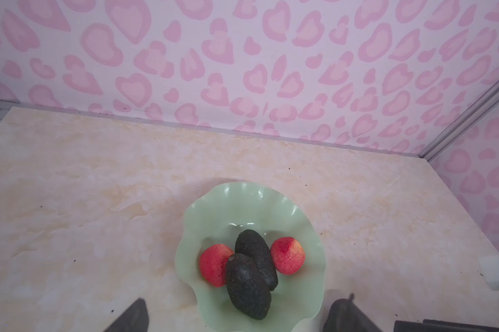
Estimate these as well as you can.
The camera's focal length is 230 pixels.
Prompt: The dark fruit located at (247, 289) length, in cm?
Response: close to 8.7cm

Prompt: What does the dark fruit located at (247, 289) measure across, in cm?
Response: Probably around 4.8cm.

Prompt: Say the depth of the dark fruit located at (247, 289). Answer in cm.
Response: About 28.3cm from the camera.

